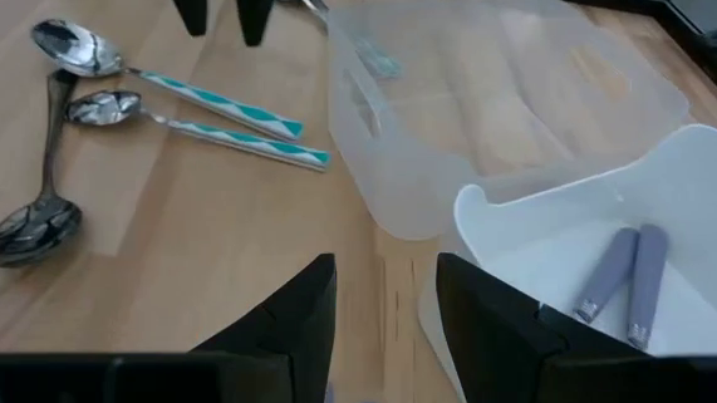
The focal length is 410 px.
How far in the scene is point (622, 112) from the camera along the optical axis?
0.38 metres

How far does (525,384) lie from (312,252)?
0.17 metres

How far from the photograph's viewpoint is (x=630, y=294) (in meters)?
0.23

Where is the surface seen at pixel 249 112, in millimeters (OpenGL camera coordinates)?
(-76, 62, -282)

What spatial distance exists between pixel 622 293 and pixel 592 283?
0.071 feet

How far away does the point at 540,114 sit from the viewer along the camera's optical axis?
350 mm

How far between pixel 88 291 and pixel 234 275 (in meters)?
0.07

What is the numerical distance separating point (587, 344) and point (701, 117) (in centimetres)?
46.0

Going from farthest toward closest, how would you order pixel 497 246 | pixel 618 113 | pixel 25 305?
1. pixel 618 113
2. pixel 497 246
3. pixel 25 305

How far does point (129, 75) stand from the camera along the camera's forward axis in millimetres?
296

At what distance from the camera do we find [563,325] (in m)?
0.07

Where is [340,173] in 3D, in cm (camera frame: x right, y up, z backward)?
(-1.2, 1.8, -27.1)

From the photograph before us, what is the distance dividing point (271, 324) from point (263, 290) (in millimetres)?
151

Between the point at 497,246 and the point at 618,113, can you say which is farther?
the point at 618,113

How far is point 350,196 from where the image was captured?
0.855ft

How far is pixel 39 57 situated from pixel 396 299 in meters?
0.31

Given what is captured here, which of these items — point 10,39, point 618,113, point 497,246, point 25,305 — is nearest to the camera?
point 25,305

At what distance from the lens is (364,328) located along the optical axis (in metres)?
0.21

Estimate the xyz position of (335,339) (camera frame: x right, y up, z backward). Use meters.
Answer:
(-0.011, -0.069, -0.202)

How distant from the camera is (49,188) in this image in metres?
0.23

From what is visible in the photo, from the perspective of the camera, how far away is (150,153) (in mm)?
254

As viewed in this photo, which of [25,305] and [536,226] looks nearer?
[25,305]

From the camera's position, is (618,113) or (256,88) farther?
(618,113)
